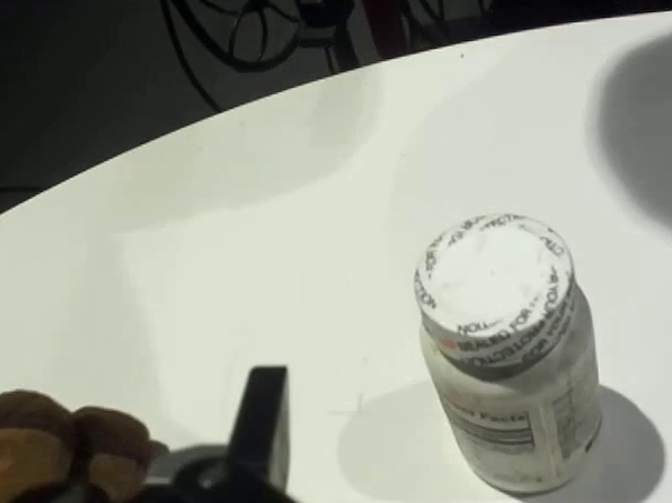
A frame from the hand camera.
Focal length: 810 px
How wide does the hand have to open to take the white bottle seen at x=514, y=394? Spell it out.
two inches

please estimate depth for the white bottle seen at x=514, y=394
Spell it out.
eight inches

